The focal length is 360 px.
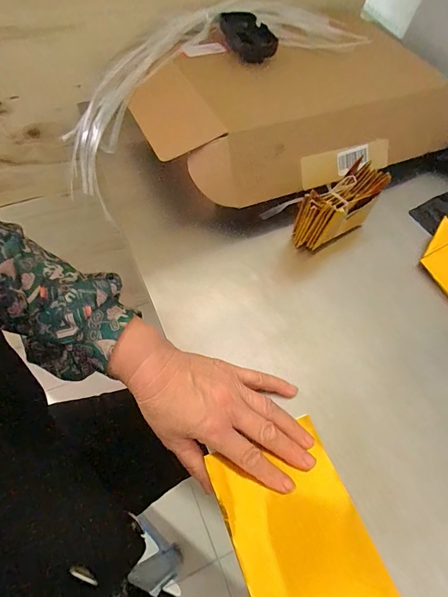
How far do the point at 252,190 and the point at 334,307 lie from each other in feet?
0.562

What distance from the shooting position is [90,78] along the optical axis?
1.749 ft

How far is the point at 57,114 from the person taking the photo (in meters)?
0.563

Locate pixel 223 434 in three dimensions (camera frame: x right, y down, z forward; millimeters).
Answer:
(0, 115, 302)

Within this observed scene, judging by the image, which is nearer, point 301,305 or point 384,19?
point 301,305

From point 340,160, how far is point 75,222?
1.821 ft

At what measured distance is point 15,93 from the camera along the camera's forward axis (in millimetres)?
516

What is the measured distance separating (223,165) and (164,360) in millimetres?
232

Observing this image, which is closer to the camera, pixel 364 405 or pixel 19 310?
pixel 19 310

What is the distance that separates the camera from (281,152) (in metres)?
0.422

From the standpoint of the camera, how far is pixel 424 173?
0.541 metres

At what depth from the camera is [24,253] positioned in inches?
12.19

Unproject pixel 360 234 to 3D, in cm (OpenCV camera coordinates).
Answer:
(18.1, -8.5, 47.7)

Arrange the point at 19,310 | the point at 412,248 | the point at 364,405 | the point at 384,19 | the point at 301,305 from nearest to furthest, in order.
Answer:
the point at 19,310
the point at 364,405
the point at 301,305
the point at 412,248
the point at 384,19

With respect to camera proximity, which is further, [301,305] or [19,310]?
[301,305]

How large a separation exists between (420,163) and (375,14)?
0.321 metres

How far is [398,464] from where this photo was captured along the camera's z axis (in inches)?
13.49

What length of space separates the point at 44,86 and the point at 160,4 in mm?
201

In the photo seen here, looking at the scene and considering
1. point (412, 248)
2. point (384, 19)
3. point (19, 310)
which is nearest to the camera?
point (19, 310)

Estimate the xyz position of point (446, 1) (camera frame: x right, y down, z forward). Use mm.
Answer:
(361, -483, 583)

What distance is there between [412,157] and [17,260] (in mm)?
514

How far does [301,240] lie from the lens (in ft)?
1.437

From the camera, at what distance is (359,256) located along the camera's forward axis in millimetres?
465
